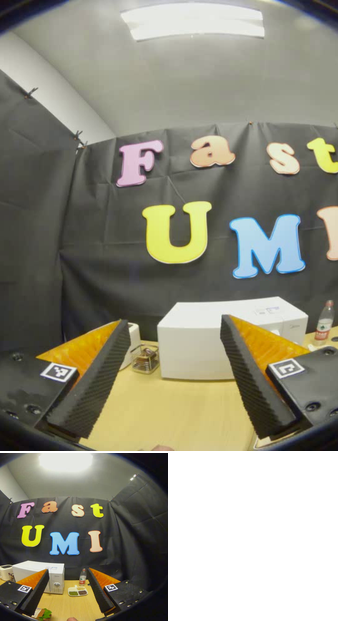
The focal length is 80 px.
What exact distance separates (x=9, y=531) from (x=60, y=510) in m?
0.866

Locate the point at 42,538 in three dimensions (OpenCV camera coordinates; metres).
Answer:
(-0.486, 0.013, 0.791)

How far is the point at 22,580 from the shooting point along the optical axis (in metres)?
0.064

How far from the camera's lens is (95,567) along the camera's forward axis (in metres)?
0.837

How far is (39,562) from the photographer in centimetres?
65.7

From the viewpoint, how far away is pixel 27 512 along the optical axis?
813mm

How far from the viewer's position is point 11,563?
1.936ft

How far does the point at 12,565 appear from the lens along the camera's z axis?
59.0cm

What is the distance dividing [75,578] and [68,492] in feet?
8.695

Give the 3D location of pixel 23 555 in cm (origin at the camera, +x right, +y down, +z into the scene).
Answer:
(-73.4, 26.6, 67.6)

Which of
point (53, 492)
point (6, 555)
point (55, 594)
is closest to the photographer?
point (55, 594)

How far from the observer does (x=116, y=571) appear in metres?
0.844

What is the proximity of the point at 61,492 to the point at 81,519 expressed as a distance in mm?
1924

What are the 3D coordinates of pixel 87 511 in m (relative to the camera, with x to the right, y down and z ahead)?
(0.060, -0.424, 1.021)

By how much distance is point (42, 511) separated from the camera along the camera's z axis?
87.7 centimetres

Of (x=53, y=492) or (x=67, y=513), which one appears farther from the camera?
(x=53, y=492)

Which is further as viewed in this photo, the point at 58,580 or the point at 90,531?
the point at 90,531

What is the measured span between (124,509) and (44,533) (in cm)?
110.7

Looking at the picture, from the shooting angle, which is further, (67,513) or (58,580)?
(67,513)

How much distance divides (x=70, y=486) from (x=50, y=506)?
1540 millimetres

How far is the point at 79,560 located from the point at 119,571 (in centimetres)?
59.3

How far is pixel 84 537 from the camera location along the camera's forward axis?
0.908 meters

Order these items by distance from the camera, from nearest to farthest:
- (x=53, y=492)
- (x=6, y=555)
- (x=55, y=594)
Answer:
1. (x=55, y=594)
2. (x=6, y=555)
3. (x=53, y=492)
